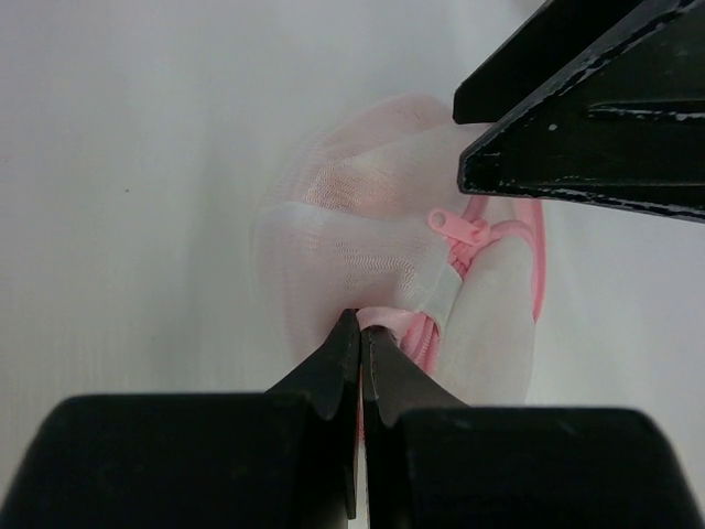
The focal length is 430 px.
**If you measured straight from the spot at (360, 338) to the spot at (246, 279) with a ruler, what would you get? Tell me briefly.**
They're about 0.139 metres apart.

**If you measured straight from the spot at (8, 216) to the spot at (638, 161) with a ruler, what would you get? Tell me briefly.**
They're about 0.264 metres apart.

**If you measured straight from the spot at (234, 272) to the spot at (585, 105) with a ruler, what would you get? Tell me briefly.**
They're about 0.187 metres apart.

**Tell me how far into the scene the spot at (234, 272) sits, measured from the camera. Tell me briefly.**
Approximately 0.237 metres.

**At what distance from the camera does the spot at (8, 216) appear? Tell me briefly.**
About 0.210 metres from the camera.

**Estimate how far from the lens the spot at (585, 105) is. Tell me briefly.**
Around 0.103 metres.

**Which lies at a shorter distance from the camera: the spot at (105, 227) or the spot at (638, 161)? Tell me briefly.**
That would be the spot at (638, 161).

